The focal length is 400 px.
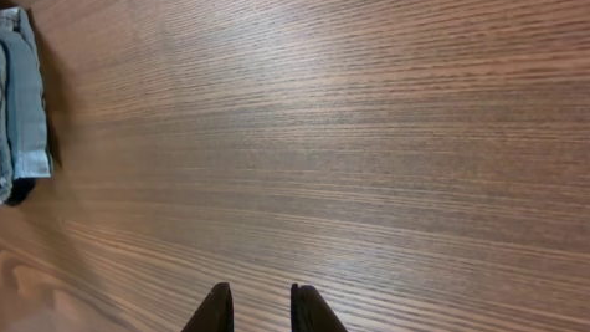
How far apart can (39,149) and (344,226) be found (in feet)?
1.20

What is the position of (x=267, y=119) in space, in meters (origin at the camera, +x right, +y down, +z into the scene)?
(-0.020, -0.032, 0.283)

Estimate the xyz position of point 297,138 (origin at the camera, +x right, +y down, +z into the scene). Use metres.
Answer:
(0.001, -0.019, 0.274)

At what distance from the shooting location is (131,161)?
0.38 m

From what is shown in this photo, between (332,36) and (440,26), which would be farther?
(332,36)

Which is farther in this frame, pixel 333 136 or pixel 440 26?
pixel 333 136

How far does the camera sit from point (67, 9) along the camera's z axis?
0.38m

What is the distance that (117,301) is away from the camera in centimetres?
45.5

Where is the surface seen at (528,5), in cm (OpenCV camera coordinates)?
(10.8, -7.4, 19.0)

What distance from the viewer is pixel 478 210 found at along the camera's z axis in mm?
223

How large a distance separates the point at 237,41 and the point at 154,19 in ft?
0.29

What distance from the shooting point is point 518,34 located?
194 millimetres

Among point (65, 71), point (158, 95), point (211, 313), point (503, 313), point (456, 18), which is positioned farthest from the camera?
point (65, 71)

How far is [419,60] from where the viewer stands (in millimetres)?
220

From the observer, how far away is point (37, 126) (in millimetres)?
437

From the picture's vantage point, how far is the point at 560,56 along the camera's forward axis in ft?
0.62

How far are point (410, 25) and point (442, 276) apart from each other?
144 millimetres

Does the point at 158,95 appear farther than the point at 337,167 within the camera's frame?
Yes

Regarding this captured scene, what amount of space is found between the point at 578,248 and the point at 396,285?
99 millimetres

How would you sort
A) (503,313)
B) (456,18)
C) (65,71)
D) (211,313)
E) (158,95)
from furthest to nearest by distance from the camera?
(65,71)
(158,95)
(503,313)
(456,18)
(211,313)

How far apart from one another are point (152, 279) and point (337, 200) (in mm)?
240

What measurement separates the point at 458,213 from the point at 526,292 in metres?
0.05

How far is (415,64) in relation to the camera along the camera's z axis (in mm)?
222
